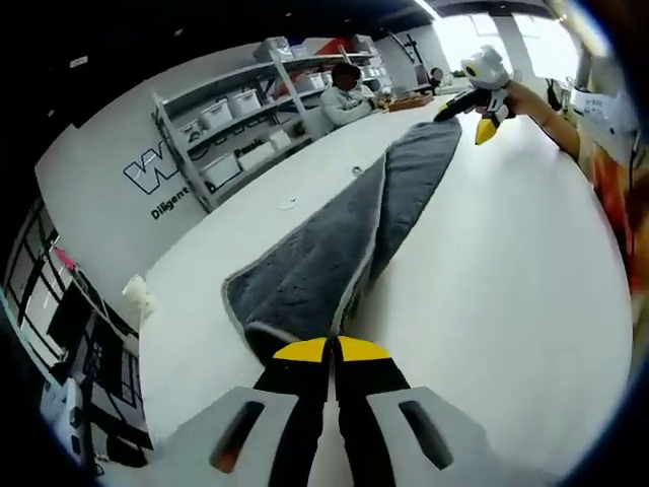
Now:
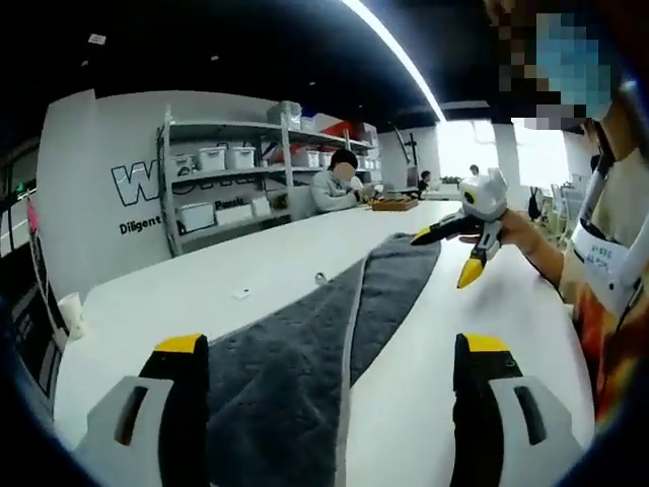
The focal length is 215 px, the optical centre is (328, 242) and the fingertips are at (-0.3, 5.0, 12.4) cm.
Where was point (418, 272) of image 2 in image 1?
[443, 148]
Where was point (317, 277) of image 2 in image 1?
[354, 171]
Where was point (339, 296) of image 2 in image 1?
[378, 177]
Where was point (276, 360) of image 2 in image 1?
[330, 233]
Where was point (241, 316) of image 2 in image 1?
[294, 219]
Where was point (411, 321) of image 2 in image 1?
[446, 184]
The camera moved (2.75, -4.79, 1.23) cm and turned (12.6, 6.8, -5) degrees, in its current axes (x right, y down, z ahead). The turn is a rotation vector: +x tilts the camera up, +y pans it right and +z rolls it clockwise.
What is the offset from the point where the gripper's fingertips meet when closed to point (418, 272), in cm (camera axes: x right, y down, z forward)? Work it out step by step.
Match in image 1: (443, 148)
Lens distortion: too large to triangulate
Depth ≈ 28.5 cm
Right of the camera ≈ 12.7 cm
Down from the camera ≈ 4.2 cm
Offset = (right, down, depth) − fingertips = (12.7, 4.2, 28.5) − (-0.3, 5.0, 12.4) = (13.0, -0.8, 16.1) cm
Between the fingers? no
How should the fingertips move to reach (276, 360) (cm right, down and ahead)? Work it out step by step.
Match in image 1: (330, 233)
Lens distortion: too large to triangulate
Depth ≈ 20.9 cm
Right of the camera ≈ -5.8 cm
Down from the camera ≈ 13.1 cm
Offset = (right, down, depth) − fingertips = (-5.8, 13.1, 20.9) − (-0.3, 5.0, 12.4) = (-5.5, 8.1, 8.5) cm
Between the fingers? no
